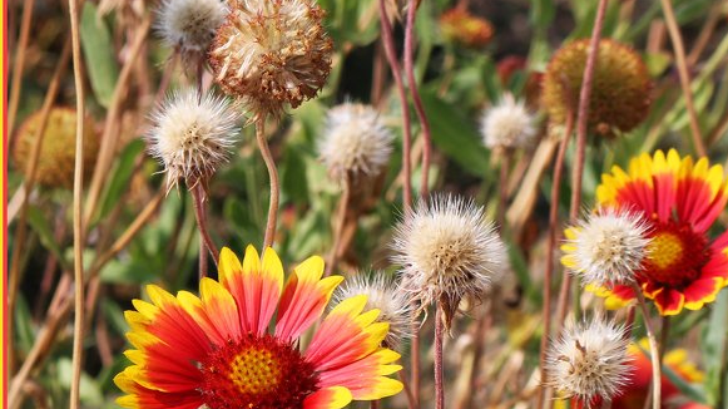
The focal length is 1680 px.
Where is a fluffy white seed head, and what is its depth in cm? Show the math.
Pixel: (449, 254)
Edges: (432, 196), (466, 304)
Span in pixels = √((466 − 432)² + (304 − 196)²) = 113 px
Real span ≈ 2.5 cm
Depth = focal length × real span / span in pixels = 1680 × 2.5 / 113 = 37.2 cm
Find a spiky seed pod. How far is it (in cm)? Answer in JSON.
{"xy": [271, 47], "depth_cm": 38.7}
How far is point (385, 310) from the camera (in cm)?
39.5
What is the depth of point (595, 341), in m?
0.39
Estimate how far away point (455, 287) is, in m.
0.38
